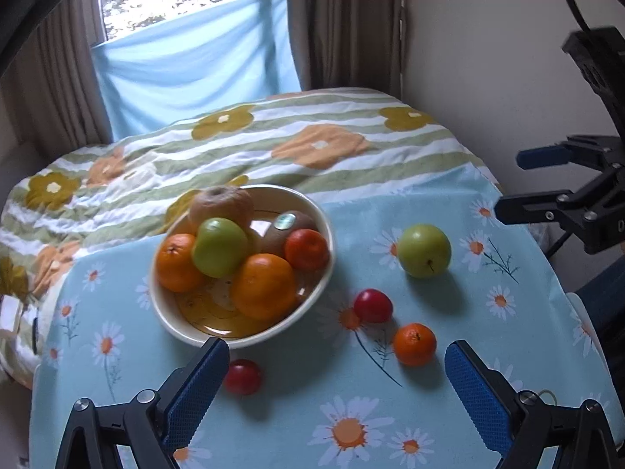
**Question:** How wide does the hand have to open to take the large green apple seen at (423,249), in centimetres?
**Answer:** Looks like 5.3 centimetres.

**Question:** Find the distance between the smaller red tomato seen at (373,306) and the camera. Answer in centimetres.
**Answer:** About 22.6 centimetres from the camera.

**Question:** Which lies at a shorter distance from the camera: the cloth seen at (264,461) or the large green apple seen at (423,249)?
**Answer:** The cloth, it seems.

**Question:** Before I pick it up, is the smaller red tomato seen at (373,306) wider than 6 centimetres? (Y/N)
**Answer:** N

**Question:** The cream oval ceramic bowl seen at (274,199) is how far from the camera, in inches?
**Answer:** It's 12.1 inches away.

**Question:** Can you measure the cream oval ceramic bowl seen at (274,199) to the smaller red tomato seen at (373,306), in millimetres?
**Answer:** Somewhere around 176 millimetres.

